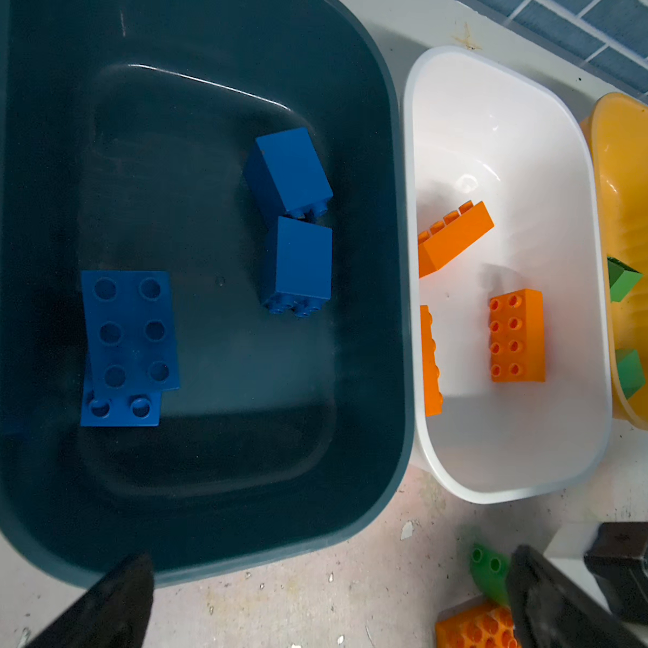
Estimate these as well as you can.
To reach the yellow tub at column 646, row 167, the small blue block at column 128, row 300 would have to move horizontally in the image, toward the right.
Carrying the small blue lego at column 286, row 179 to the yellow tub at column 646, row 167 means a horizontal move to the right in the frame.
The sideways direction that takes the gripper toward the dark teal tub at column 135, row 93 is left.
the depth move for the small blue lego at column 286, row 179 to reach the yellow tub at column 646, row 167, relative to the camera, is farther
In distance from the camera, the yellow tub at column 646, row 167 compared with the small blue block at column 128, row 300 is farther.
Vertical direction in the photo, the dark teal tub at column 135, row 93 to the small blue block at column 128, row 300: down.
